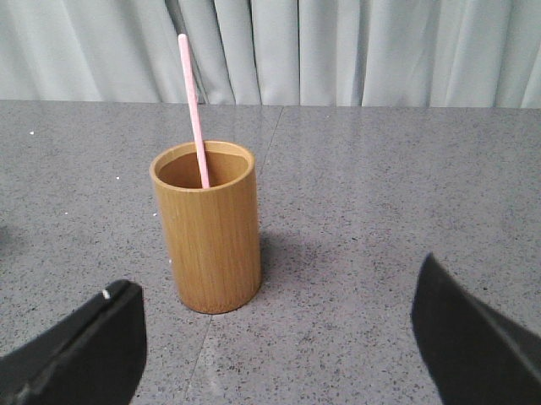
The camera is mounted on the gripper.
lens-to-pixel <81, 109> distance (cm)	78
farther target (pixel <407, 320>, pixel <95, 249>)	pixel <95, 249>
sensor-to-pixel <439, 261> distance (cm)	41
depth reading for pixel <107, 105> (cm)	79
pixel <352, 247> distance from viewpoint (cm)	43
